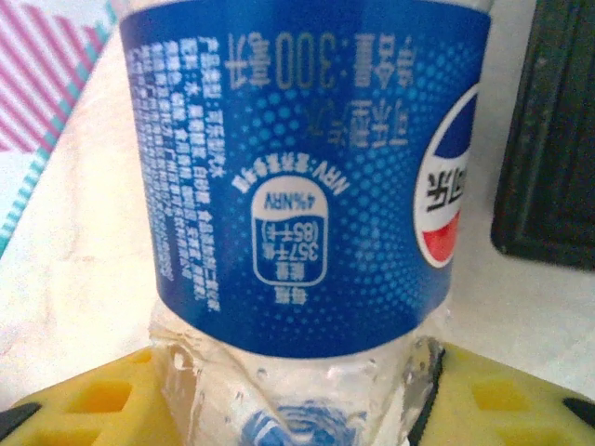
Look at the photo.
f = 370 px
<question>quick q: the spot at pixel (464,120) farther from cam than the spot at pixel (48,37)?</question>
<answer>No.</answer>
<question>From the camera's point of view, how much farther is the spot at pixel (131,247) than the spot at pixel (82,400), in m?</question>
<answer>0.105 m.</answer>
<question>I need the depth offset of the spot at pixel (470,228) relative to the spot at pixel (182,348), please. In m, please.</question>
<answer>0.028 m.</answer>
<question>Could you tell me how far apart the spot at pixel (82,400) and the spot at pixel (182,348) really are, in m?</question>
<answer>0.019 m.</answer>
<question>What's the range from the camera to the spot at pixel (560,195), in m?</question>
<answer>0.080 m.</answer>
